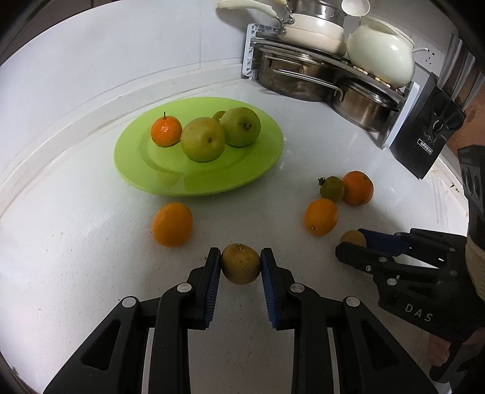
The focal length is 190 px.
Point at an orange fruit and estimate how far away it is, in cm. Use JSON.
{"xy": [172, 224], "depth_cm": 13.3}
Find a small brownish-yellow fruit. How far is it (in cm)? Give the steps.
Position in the image: (241, 263)
Edges: (240, 243), (240, 285)
Size in pixels = 285 − 243 = 42 px
Physical size ≈ 2.6 cm
Depth = focal length × physical size ÷ size in pixels = 190 × 2.6 ÷ 42 = 11.8 cm
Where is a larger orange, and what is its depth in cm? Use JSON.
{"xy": [358, 188], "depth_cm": 17.3}
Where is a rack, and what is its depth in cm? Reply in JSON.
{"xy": [342, 64], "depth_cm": 24.1}
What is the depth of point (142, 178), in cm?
16.8
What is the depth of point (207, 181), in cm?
17.4
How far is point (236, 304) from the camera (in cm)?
12.7
